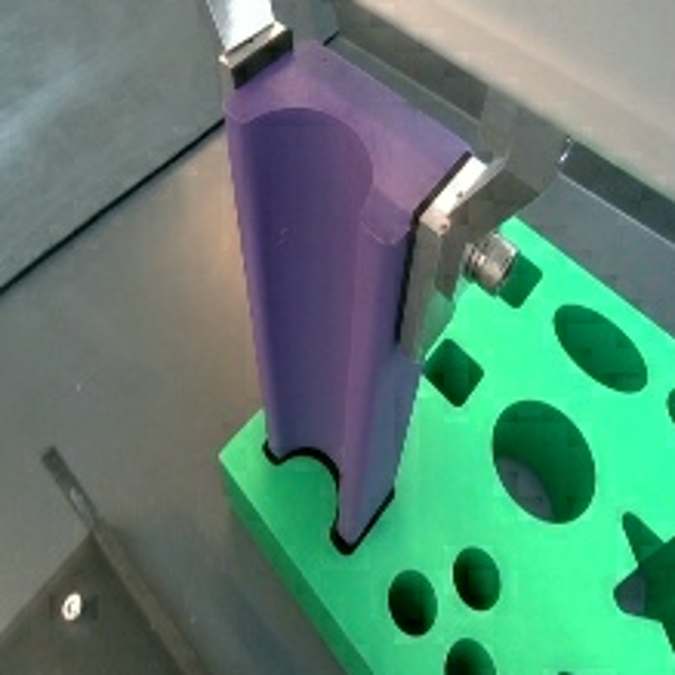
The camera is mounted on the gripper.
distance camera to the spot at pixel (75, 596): 0.24m
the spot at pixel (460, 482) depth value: 0.25m
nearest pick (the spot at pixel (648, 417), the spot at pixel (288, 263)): The spot at pixel (288, 263)
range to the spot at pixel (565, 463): 0.28m
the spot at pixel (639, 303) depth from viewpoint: 0.38m
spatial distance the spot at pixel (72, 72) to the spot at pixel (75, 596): 0.31m
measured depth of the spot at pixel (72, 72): 0.38m
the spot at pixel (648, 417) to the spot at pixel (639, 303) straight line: 0.13m
